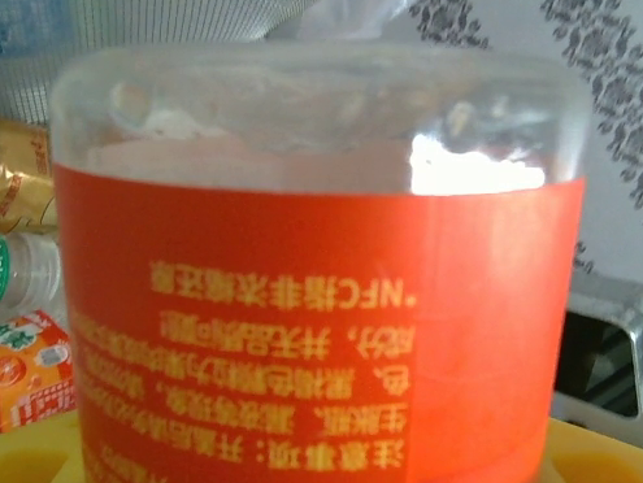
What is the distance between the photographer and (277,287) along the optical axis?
50 millimetres

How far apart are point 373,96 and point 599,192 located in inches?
24.96

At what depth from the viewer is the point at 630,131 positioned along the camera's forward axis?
574 millimetres

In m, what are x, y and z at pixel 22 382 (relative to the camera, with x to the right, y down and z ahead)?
(-0.133, 0.063, 0.222)

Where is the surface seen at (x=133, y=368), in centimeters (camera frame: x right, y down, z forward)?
(-2.1, 1.4, 5.5)

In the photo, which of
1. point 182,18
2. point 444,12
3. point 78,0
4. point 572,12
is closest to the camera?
point 78,0

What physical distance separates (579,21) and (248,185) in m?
0.654

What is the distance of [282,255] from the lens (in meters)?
0.050

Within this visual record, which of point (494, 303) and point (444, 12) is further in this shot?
point (444, 12)

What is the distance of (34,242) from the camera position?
0.864 ft

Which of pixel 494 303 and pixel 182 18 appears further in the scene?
pixel 182 18

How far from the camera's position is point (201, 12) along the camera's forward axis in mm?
240

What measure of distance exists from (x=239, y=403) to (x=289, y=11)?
252mm

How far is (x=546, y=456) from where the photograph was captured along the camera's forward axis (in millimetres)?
79

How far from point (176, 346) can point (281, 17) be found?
251 millimetres

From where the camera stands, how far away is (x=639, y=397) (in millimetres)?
167

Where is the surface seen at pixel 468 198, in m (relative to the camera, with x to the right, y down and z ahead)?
(0.015, -0.004, 0.052)

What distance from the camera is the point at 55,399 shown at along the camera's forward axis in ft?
0.770

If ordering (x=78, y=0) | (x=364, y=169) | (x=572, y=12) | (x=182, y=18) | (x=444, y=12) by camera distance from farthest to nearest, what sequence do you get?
(x=444, y=12) → (x=572, y=12) → (x=182, y=18) → (x=78, y=0) → (x=364, y=169)

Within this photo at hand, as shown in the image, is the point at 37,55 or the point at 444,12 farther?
the point at 444,12

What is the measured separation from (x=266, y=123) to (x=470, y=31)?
661 mm

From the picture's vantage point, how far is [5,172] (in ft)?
0.813
